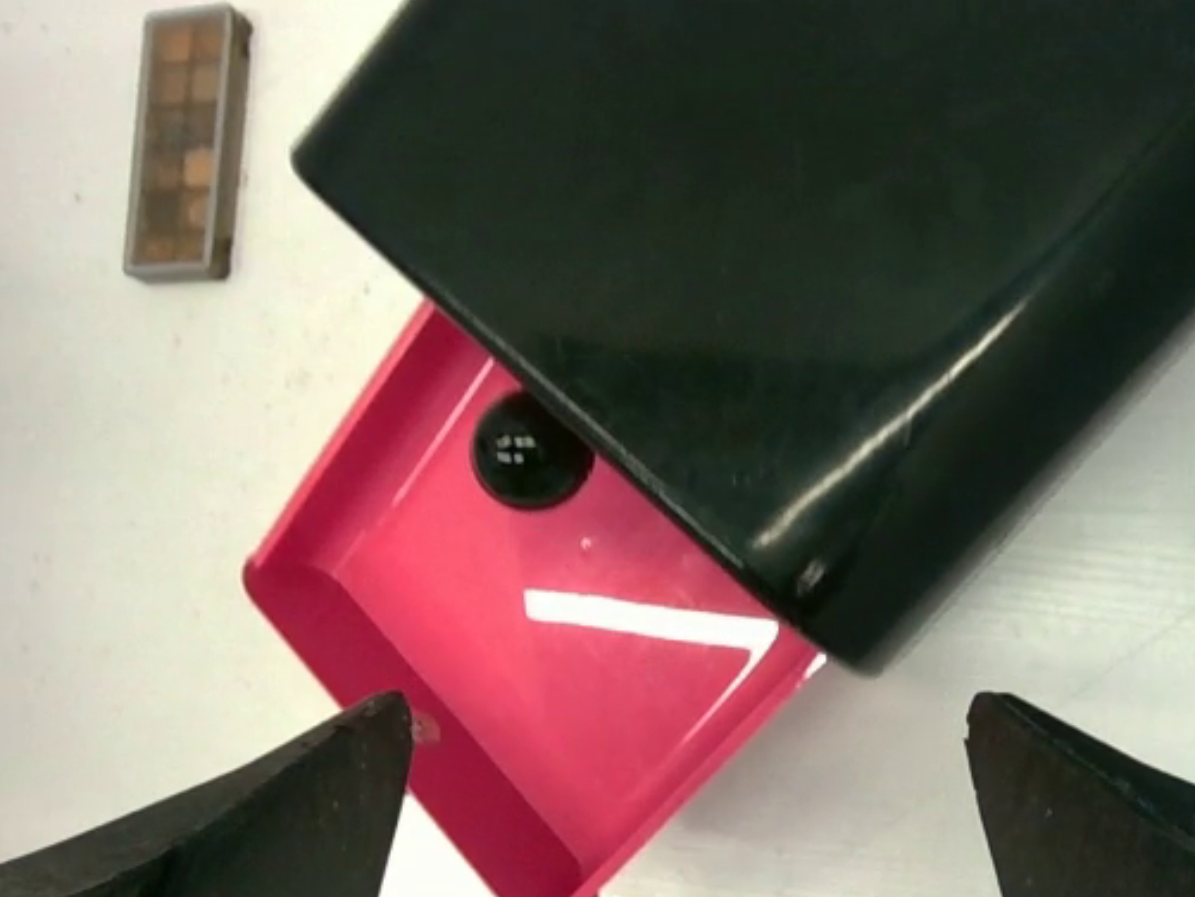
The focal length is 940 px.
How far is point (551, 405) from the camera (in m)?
0.200
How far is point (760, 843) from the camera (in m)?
0.363
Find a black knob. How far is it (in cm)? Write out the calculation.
Location: (529, 450)
Endpoints: (482, 420), (567, 496)
Size in the image = √((567 - 482)² + (496 - 420)²) = 114 px
Real size ≈ 2.8 cm
Distance = focal length · real size / size in the image = 940 · 2.8 / 114 = 23.1 cm
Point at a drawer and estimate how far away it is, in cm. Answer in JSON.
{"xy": [565, 672], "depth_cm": 32.8}
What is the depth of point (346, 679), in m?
0.323
